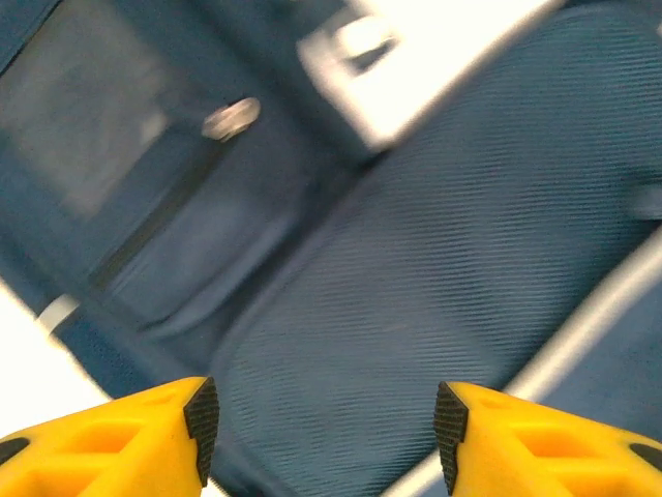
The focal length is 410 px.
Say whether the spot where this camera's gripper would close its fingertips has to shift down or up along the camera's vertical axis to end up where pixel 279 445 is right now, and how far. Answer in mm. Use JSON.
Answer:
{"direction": "down", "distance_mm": 48}

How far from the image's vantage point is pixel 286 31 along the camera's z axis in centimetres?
16.7

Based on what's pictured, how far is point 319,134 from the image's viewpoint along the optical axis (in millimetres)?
172

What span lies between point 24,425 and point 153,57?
0.238 metres

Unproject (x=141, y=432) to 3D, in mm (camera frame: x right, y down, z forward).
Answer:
(-30, 30, 66)

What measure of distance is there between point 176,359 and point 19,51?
0.160 m

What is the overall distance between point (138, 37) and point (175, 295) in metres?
0.114

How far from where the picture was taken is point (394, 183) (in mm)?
165

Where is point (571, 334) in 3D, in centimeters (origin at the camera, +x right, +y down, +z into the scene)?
(10.3, 3.5, 16.8)

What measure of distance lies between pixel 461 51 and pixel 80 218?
0.607ft

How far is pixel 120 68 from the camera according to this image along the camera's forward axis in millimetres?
178

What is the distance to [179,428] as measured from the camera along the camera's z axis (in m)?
0.071

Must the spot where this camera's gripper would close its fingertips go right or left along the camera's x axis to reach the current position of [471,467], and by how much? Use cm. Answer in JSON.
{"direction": "right", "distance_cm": 2.6}

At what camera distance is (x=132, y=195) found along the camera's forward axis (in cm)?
18.2

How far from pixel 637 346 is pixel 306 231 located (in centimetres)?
14.8

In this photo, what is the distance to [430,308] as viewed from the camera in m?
0.169

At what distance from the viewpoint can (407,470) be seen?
0.567ft

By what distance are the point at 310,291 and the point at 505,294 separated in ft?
0.269

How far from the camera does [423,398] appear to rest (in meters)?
0.172

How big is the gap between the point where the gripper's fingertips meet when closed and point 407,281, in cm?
8.5

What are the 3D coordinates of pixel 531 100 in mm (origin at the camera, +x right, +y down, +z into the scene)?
(86, -62, 167)

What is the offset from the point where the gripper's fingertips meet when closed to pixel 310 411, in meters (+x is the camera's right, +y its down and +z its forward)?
(-0.006, 0.033, 0.079)
